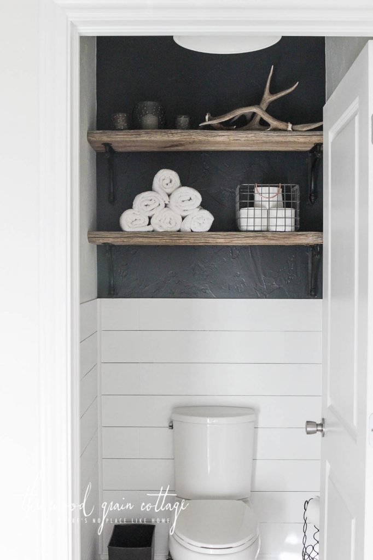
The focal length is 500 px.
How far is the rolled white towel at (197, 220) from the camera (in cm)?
200.4
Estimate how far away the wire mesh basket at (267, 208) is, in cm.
203.5
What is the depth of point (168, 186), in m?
2.020
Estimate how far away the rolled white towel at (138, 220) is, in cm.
201.0
